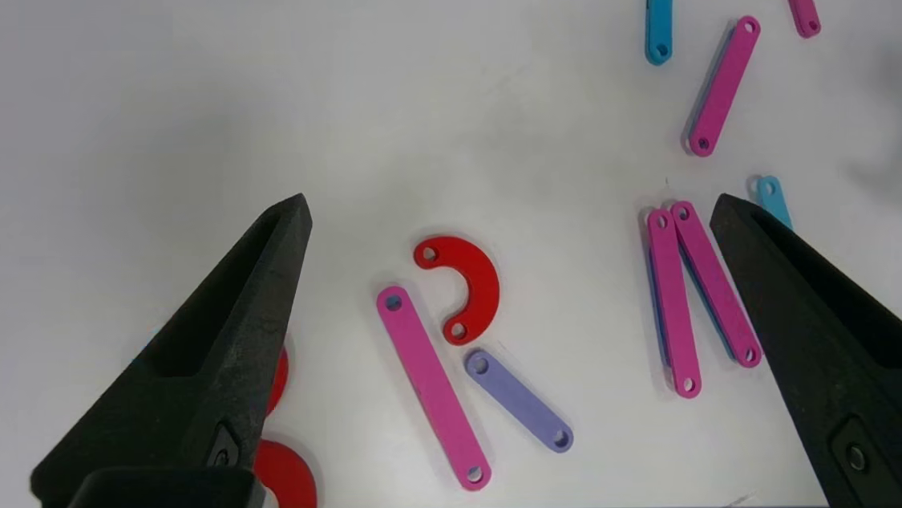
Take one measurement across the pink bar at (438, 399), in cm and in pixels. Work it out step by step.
True size ≈ 13.0 cm
Edge pixels: (386, 289), (480, 488)
Size in the image = √((480 - 386)² + (488 - 289)²) = 220 px
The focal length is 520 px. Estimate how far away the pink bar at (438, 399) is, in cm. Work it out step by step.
Depth = focal length · true size / size in the image = 520 · 13.0 / 220 = 30.7 cm
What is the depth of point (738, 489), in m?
0.360
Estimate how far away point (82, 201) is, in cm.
28.2
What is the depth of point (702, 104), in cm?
39.5
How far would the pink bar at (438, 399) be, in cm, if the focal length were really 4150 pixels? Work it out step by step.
Depth = focal length · true size / size in the image = 4150 · 13.0 / 220 = 245.2 cm
